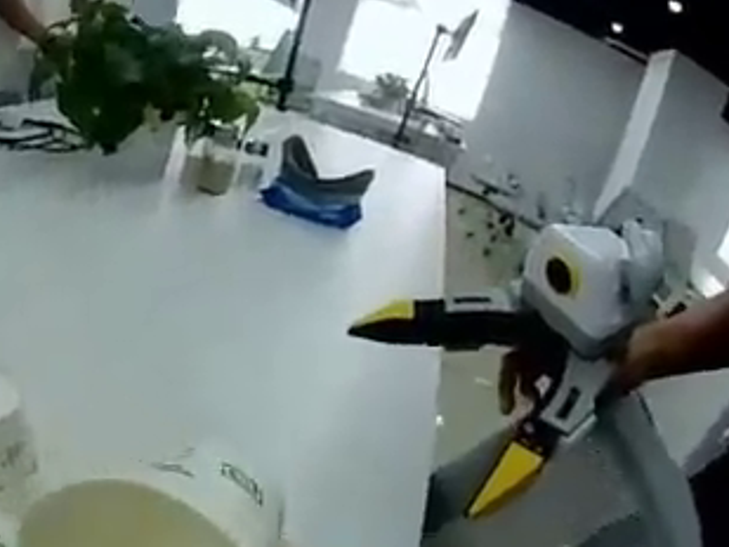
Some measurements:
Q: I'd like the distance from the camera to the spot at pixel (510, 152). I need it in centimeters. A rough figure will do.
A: 519 centimeters
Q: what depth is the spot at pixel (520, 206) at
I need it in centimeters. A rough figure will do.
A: 472 centimeters
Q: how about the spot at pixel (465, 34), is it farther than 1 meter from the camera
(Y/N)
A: Y
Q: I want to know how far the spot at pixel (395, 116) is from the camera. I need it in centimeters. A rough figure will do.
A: 368 centimeters
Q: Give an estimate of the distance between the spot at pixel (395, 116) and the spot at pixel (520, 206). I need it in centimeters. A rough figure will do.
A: 172 centimeters
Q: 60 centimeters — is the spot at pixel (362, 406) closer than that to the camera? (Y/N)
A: Y
